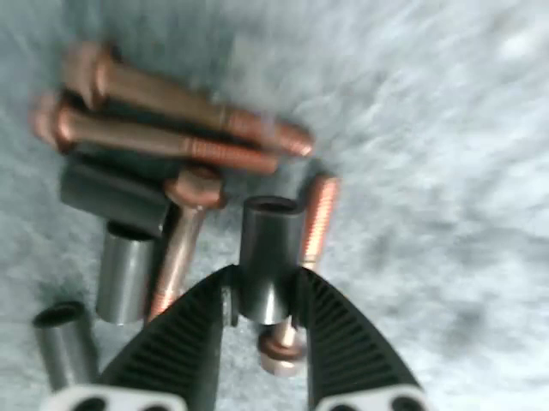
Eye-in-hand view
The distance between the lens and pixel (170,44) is 0.117 m.
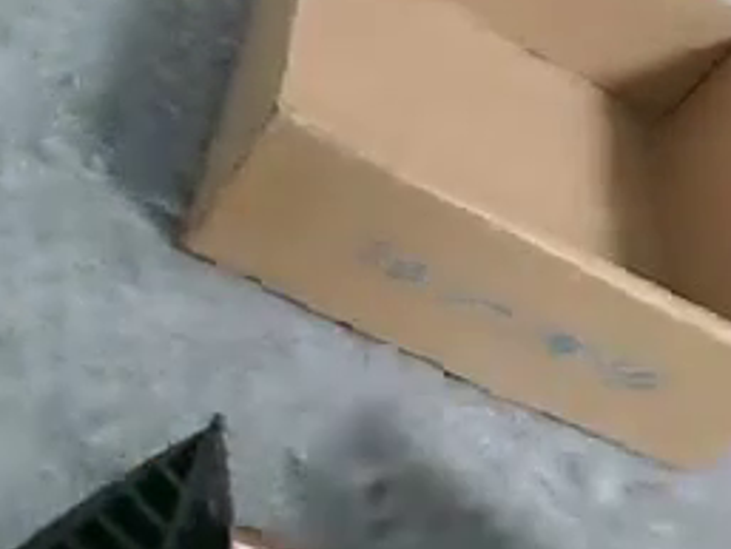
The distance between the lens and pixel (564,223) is 0.363 m.
